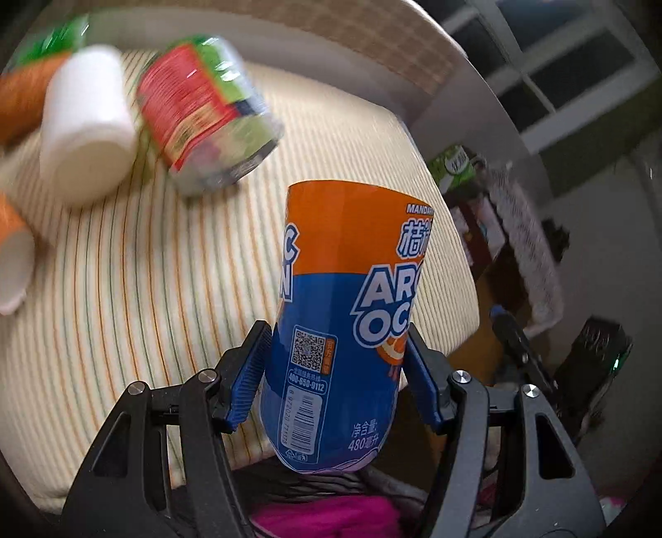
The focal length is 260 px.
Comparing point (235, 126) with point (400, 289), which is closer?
point (400, 289)

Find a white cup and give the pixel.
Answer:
(87, 124)

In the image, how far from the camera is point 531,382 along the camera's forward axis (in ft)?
0.386

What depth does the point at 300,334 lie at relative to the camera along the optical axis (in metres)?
0.082

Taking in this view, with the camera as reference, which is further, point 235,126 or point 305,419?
point 235,126

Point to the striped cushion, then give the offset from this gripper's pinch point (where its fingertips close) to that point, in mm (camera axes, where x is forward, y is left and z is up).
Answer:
(166, 290), offset (0, 100, 18)

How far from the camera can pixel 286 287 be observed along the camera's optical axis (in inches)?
3.54

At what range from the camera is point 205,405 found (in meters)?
0.060

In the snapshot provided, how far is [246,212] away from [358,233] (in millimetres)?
130

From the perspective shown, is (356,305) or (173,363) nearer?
(356,305)

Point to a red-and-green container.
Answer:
(207, 112)

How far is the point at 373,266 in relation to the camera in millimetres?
77

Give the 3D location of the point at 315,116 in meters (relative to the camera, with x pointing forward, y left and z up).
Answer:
(0.275, 0.020, 0.178)

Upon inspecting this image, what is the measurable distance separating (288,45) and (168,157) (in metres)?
0.284

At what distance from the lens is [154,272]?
0.129 meters

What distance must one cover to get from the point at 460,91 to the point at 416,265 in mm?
572

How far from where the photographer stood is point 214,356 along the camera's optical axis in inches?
5.30

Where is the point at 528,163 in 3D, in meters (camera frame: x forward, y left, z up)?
(0.733, -0.780, 0.391)

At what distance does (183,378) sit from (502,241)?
98.3 centimetres

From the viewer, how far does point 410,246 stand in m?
0.079
